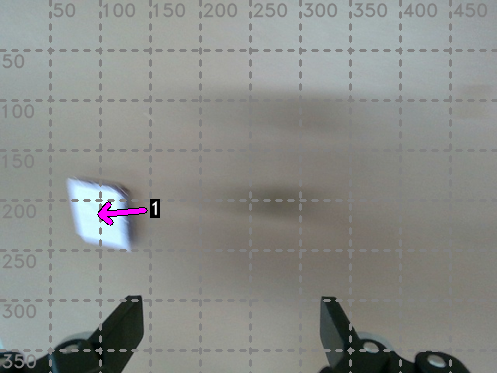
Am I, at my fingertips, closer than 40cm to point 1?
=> Yes
